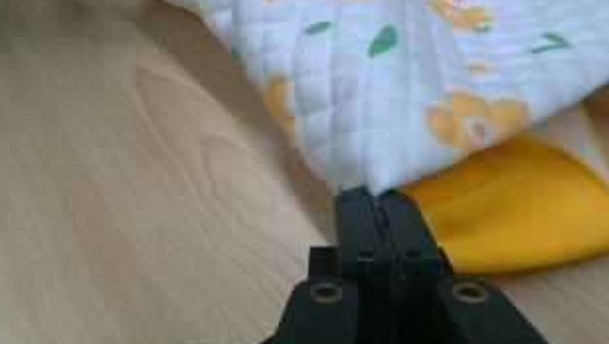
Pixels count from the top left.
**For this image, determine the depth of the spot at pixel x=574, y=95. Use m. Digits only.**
0.120

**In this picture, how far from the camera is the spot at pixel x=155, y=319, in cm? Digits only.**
13.8

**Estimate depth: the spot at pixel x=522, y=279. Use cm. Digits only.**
11.6

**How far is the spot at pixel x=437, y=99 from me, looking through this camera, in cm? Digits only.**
11.3

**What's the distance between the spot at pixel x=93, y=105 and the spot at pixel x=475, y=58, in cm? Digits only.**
15.8

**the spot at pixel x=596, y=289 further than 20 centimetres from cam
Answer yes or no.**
no

